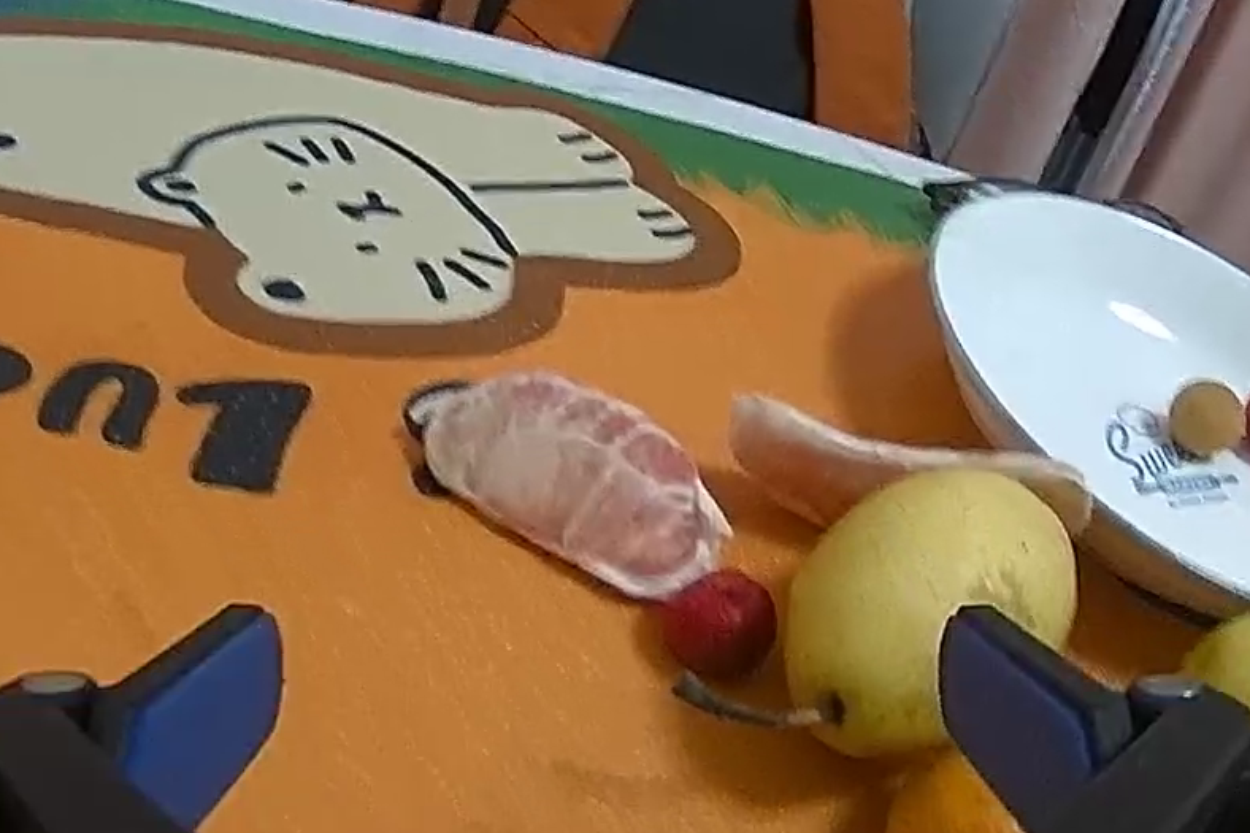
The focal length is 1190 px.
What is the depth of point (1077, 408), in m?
0.38
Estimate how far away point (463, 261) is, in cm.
36.7
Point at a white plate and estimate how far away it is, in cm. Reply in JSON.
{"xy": [1071, 310], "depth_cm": 41.4}
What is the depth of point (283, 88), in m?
0.42
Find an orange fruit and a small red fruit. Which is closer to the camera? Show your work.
Orange fruit: at (947, 825), depth ≈ 21.4 cm
Small red fruit: at (719, 625), depth ≈ 25.6 cm
Comparison: 21.4 < 25.6
Closer to the camera: orange fruit
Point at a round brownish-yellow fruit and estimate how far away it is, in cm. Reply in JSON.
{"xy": [930, 546], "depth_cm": 23.1}
